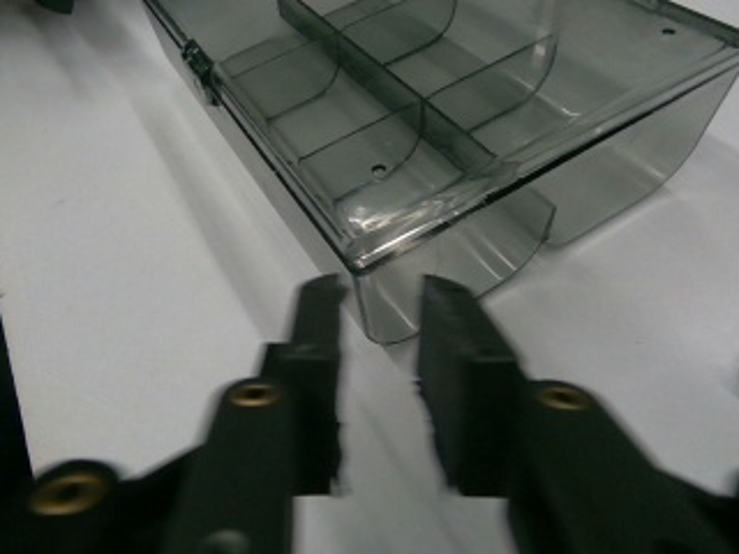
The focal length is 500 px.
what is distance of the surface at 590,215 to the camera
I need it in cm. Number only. 15.9
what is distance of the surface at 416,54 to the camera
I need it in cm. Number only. 23.1
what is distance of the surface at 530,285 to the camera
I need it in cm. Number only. 15.8
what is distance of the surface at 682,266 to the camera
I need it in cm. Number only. 15.7
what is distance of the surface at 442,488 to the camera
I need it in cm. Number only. 12.5
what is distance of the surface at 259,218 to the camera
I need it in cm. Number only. 18.3
